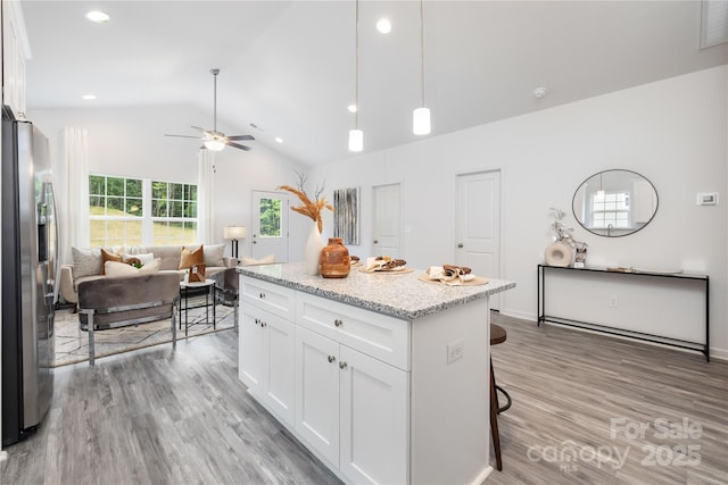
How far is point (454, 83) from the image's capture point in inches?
154

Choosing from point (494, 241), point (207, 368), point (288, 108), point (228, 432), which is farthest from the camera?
point (288, 108)

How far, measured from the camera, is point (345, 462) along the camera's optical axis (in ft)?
4.81

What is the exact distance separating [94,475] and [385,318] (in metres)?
1.64

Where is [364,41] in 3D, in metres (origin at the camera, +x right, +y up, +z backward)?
(0.01, 2.22, -3.64)

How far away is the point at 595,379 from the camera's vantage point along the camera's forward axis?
8.39ft

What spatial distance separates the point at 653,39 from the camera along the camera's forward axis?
282cm

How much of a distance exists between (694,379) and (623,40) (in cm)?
288

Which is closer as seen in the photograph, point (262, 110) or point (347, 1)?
point (347, 1)

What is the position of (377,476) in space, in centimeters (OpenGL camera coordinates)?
(5, -94, -132)

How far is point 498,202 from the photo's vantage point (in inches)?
177

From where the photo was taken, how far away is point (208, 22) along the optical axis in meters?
3.43

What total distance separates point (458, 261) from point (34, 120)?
6.67 meters

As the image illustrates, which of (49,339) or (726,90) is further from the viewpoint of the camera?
(726,90)

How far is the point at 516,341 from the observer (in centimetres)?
341

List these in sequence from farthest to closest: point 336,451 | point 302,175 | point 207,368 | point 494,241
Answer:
point 302,175 → point 494,241 → point 207,368 → point 336,451

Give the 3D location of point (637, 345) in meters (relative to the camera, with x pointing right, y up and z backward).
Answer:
(2.72, -1.03, -3.29)

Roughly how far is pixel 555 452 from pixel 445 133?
13.9ft

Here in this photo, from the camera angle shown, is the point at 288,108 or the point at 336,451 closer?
the point at 336,451

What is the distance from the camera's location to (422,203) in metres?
5.35

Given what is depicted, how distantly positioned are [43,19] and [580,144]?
17.2 ft

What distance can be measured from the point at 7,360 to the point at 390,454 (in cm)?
207

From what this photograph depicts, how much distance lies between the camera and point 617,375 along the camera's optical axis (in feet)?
8.65
